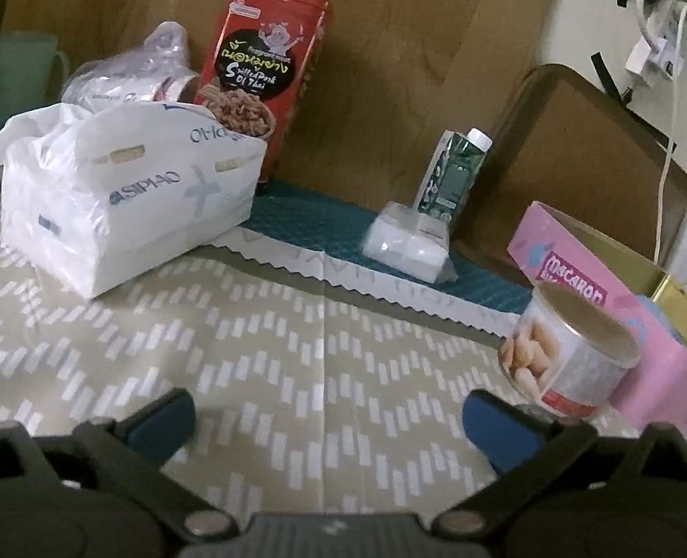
Out of the spot at pixel 374,229 and the spot at pixel 168,279, closest to the camera is the spot at pixel 168,279.
The spot at pixel 489,338 is at a depth of 283 mm.
The camera sees the spot at pixel 463,121 at a depth of 467 mm.
The range from the camera to the spot at pixel 33,71 is 327 mm.
